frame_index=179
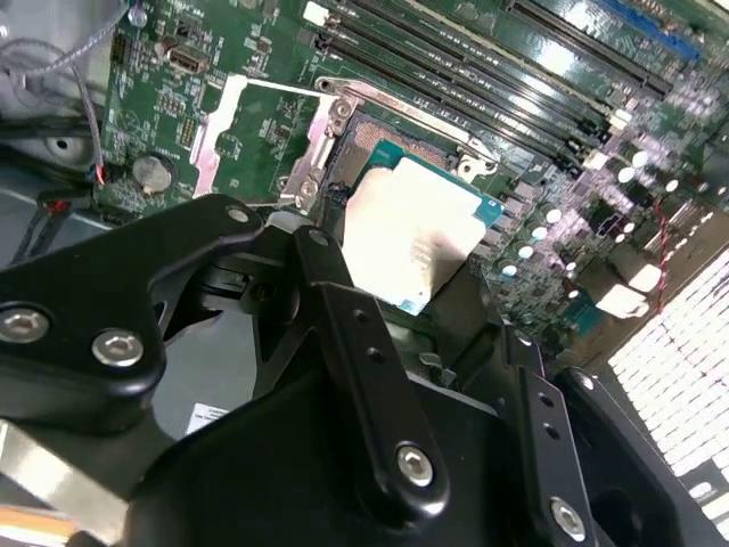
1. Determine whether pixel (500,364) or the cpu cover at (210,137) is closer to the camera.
pixel (500,364)
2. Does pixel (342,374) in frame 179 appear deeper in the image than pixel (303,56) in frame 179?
no
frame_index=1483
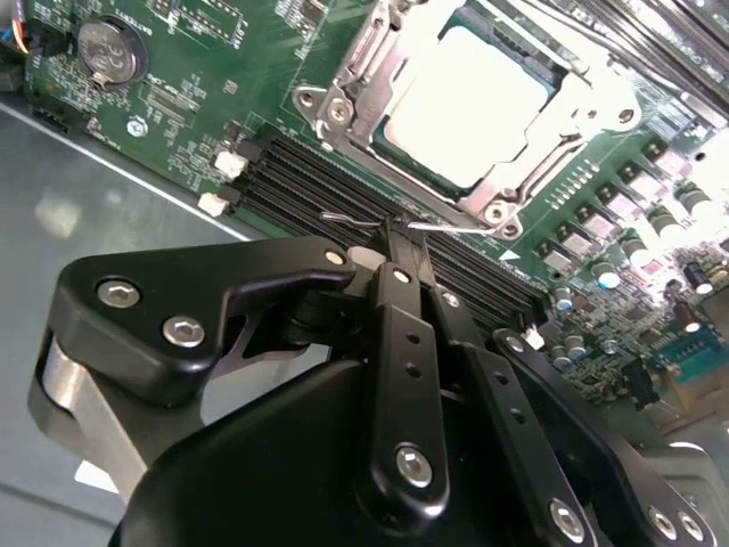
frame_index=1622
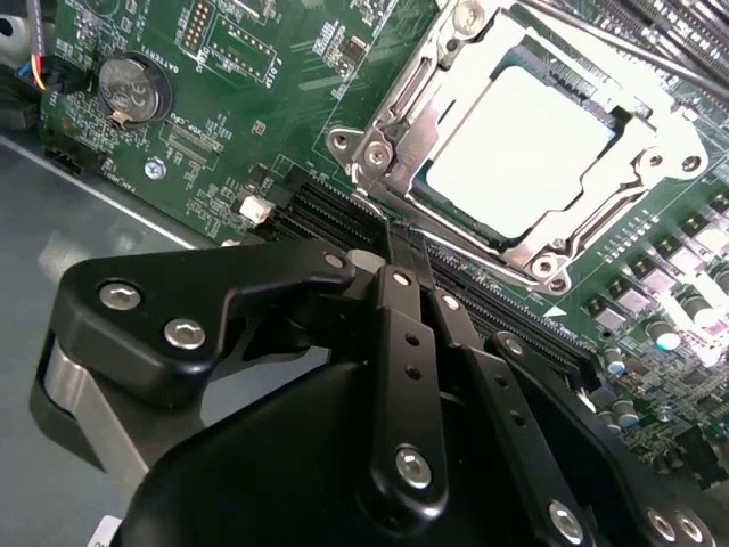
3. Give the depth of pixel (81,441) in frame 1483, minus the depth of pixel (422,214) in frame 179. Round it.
-6 cm
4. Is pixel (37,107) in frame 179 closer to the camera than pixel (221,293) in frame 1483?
no
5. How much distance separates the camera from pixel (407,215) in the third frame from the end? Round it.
roughly 14 cm
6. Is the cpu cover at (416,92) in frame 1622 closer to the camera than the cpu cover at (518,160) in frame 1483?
yes
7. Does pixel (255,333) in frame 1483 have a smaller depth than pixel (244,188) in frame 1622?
yes
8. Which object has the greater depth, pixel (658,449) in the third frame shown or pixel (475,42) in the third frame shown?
pixel (658,449) in the third frame shown
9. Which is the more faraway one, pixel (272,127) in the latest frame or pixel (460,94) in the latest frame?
pixel (272,127) in the latest frame
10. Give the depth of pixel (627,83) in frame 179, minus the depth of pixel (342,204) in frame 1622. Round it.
6 cm
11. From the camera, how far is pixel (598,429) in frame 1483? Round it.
roughly 10 cm
